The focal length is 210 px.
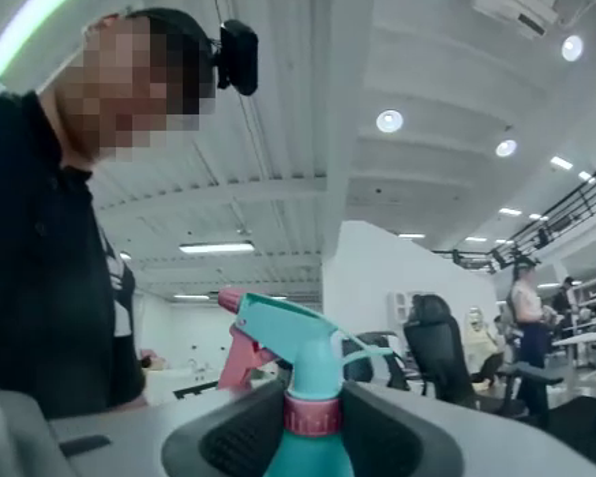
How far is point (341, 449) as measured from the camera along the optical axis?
2.62 inches

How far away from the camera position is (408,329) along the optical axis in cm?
111.1

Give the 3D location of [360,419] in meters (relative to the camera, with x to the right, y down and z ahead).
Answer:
(0.026, 0.075, 0.064)

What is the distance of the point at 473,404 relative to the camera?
0.640m

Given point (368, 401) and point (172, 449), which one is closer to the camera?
point (172, 449)

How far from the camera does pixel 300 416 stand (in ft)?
0.250

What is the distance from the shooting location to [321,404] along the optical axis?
0.256ft

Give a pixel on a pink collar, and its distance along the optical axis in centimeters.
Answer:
(313, 414), 7.6 centimeters

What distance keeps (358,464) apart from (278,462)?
0.041 metres

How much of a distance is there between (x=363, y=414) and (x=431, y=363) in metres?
1.265

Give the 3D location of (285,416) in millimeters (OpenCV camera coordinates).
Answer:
(-8, 87, 79)

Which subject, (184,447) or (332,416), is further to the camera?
(332,416)

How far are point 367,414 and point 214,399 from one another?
0.204 feet

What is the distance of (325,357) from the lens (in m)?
0.089

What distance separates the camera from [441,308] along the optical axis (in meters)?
0.900

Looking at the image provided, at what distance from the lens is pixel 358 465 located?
0.056 m
